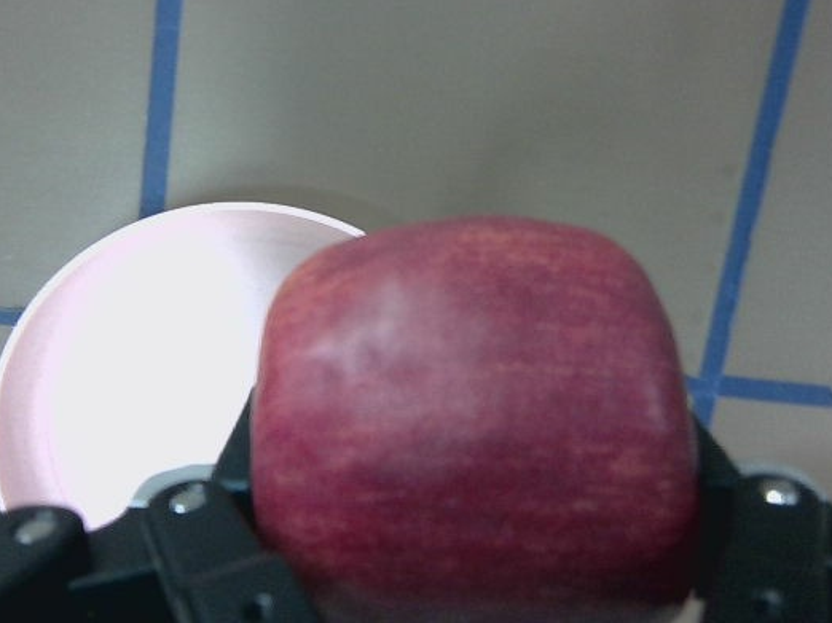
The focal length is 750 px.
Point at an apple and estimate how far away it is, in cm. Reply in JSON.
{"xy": [474, 431], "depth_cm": 10.6}
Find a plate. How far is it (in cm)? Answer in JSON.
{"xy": [126, 375], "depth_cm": 29.9}
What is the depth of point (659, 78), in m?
0.30
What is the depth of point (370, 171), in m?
0.30
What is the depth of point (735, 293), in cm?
31.3
